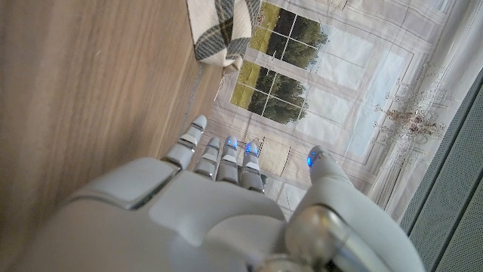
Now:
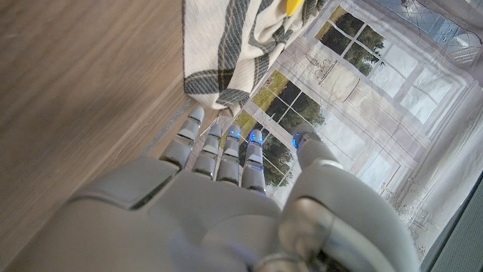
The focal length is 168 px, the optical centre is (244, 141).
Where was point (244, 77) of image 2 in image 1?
[240, 22]
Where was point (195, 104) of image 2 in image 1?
[207, 68]
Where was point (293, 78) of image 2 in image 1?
[284, 4]
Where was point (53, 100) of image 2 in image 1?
[126, 98]
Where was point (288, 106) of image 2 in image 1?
[287, 37]
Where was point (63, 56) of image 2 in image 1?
[124, 57]
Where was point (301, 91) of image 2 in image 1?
[296, 15]
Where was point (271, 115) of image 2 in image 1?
[272, 55]
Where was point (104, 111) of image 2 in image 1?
[153, 97]
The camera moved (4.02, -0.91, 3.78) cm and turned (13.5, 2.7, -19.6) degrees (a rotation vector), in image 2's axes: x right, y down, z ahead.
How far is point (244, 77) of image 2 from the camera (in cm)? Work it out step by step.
Match in image 1: (240, 22)
Lens distortion: small, but non-square pixels can throw off triangulation
Depth ≈ 36.2 cm
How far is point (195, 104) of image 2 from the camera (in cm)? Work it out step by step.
Match in image 1: (207, 68)
Lens distortion: small, but non-square pixels can throw off triangulation
Depth ≈ 36.0 cm
